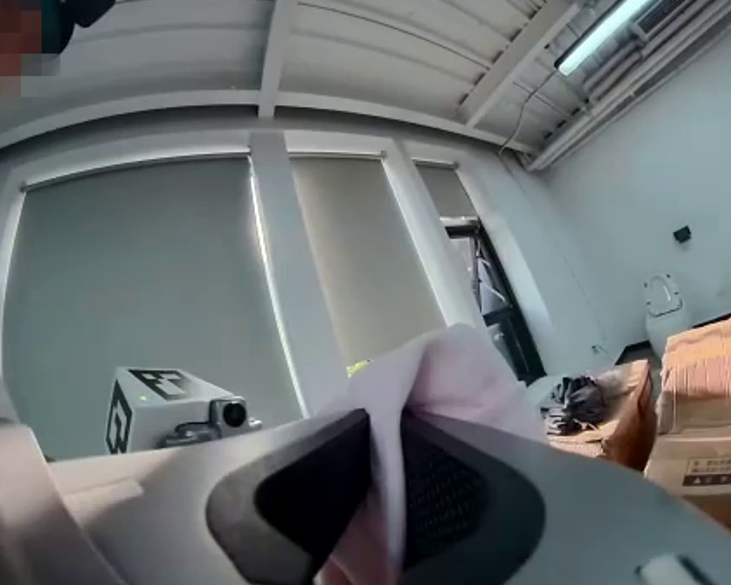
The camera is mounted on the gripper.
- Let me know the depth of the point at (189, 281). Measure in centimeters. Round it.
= 119
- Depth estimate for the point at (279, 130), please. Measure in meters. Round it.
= 1.47
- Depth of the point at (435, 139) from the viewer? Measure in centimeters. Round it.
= 207
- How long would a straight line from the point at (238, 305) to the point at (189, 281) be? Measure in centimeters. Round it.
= 28
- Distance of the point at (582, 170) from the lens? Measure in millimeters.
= 2356
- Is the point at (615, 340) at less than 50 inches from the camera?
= nope
